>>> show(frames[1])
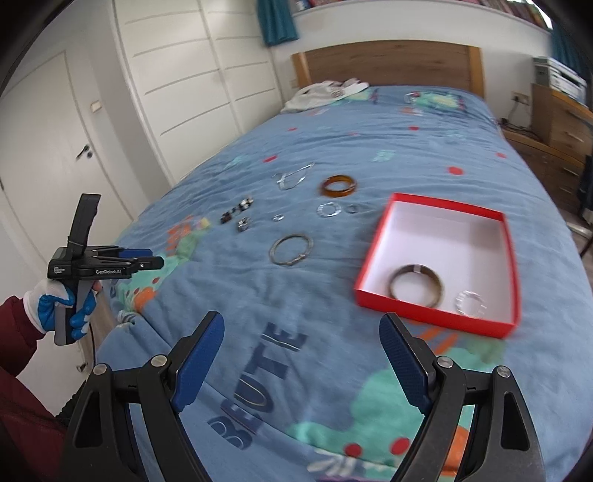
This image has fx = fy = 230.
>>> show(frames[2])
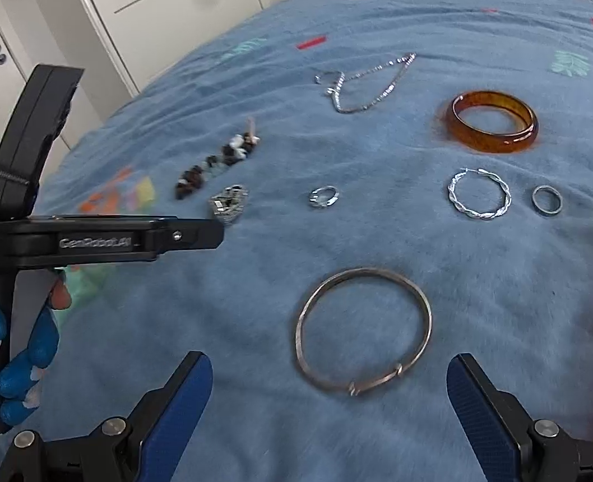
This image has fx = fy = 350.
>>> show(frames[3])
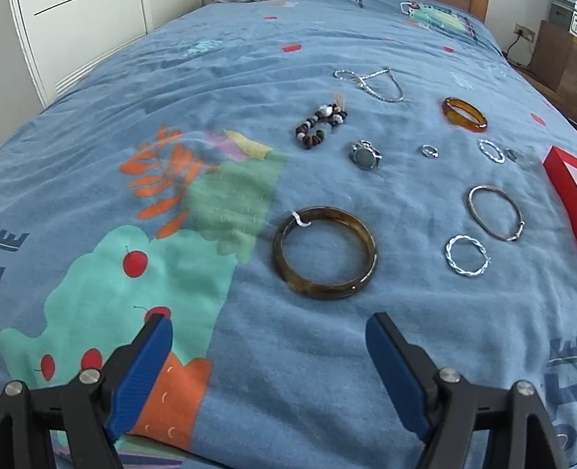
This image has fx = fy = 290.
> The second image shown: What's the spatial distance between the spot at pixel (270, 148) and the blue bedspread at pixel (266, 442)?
Around 0.228 meters.
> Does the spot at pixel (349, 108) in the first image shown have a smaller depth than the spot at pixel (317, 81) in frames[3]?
No.
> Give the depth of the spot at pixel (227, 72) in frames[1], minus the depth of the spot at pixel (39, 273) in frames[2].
1.125 meters.
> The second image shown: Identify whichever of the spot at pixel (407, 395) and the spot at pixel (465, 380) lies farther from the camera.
The spot at pixel (407, 395).
